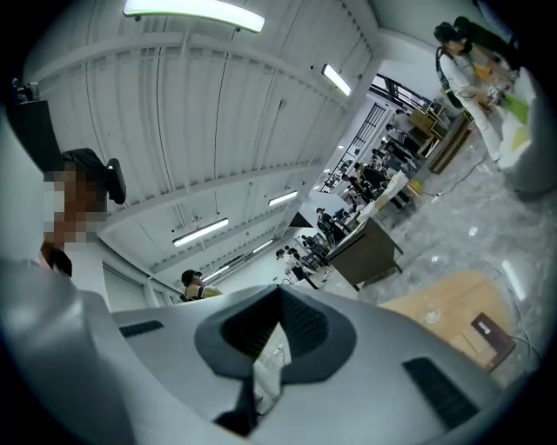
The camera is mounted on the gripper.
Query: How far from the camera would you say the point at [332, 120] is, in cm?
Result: ~263.0 cm
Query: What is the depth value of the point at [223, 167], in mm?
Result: ~1881 mm
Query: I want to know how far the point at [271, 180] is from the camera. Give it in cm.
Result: ~302.9 cm
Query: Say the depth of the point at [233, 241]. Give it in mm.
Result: ~3858 mm
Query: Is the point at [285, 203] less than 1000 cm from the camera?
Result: yes
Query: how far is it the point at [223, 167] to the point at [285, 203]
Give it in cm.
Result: ~284.9 cm
